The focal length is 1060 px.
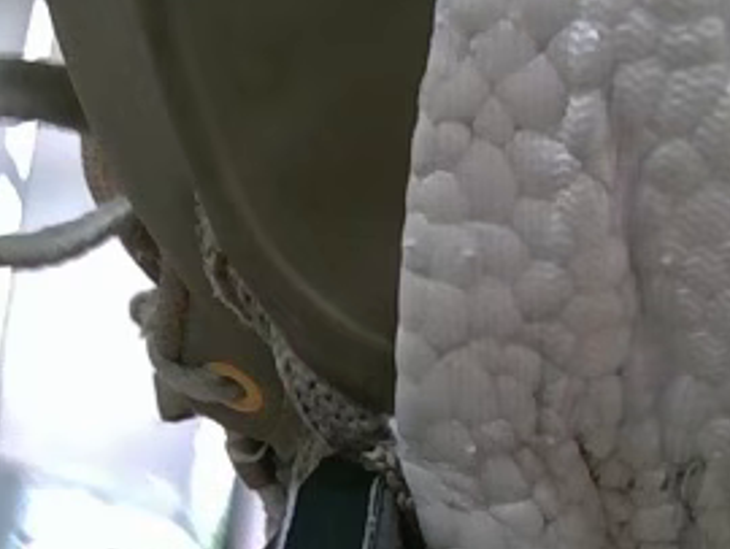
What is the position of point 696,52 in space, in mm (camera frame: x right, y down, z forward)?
(20, -13, 63)

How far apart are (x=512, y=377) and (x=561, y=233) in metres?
0.01

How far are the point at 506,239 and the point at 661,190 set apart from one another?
1.0cm

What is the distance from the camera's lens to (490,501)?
0.08 m

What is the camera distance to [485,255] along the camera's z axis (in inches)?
2.75

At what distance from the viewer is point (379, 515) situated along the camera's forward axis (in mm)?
79

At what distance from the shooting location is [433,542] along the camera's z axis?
81 mm

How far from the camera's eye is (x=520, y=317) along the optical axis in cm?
7.1

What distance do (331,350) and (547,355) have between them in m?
0.02

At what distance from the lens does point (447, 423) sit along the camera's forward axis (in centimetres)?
7.6

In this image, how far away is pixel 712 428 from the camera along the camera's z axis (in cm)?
7.4

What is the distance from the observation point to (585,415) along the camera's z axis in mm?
75

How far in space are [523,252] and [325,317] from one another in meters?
0.03

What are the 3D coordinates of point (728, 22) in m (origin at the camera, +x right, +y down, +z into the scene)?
(0.022, -0.015, 0.062)

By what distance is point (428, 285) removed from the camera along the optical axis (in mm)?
72

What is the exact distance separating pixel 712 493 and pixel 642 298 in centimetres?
1.9

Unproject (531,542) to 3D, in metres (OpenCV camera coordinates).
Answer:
(0.013, 0.021, 0.079)
